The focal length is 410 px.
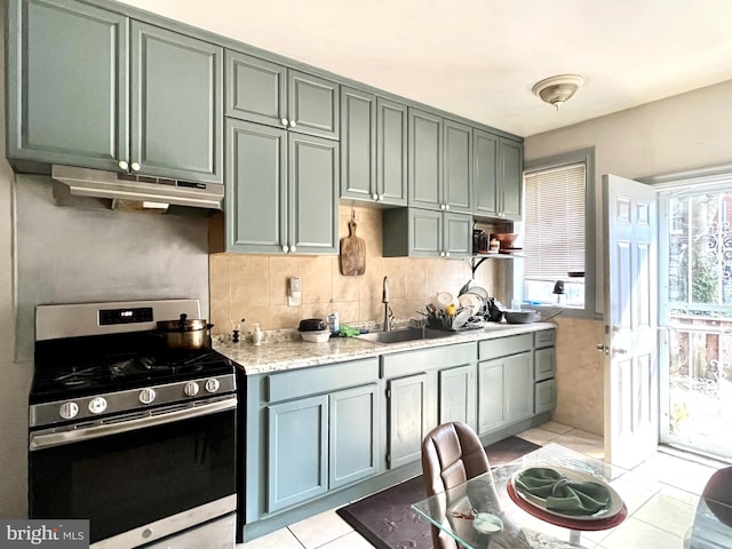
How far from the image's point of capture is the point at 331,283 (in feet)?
9.68

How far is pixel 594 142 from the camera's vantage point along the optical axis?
3.34 m

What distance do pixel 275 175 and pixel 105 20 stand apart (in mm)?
1010

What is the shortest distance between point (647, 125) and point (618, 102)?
0.95 ft

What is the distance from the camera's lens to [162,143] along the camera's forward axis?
200 cm

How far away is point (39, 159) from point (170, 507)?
5.18ft

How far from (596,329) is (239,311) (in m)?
2.82

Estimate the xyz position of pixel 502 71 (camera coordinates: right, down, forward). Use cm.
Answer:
(85, -126, 252)

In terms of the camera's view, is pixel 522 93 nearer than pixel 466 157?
Yes

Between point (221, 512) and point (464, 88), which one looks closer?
point (221, 512)

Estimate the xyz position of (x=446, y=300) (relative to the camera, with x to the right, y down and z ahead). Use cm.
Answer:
(66, 21, 330)

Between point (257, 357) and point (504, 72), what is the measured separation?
226 cm

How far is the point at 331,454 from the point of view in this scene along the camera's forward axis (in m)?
2.22

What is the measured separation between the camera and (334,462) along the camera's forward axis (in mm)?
2232

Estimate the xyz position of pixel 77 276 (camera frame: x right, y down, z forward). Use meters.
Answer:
(-1.47, 0.01, 2.05)

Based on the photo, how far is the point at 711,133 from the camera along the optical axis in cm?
273

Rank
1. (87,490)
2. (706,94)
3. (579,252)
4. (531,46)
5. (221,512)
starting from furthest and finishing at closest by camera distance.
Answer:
1. (579,252)
2. (706,94)
3. (531,46)
4. (221,512)
5. (87,490)

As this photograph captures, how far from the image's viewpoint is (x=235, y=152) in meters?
2.20

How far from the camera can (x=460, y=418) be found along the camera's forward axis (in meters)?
2.83

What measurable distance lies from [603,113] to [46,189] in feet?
12.4

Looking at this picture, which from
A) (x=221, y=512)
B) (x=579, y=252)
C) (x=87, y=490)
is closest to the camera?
(x=87, y=490)

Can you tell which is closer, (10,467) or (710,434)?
(10,467)

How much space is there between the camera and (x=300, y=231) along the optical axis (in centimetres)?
244
